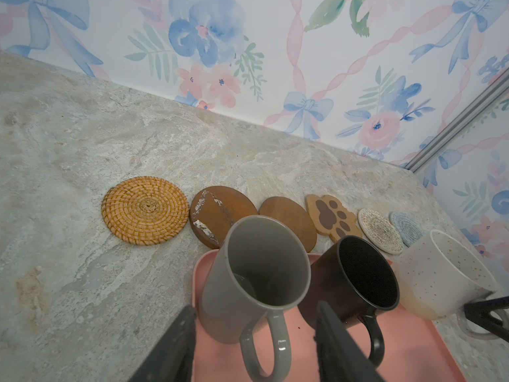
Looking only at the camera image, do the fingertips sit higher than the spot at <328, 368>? Yes
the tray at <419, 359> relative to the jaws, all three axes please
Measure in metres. 0.239 metres to the right, then 0.255 metres down, then 0.116 metres forward
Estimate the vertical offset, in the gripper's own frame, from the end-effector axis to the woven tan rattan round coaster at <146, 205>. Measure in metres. 0.066 metres down
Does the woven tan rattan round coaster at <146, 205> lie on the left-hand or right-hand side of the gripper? Left
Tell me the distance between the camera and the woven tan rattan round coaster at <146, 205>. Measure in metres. 0.302 metres
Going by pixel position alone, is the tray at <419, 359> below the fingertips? Yes
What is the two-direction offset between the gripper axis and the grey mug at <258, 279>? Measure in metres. 0.010 metres to the right, then 0.124 metres down
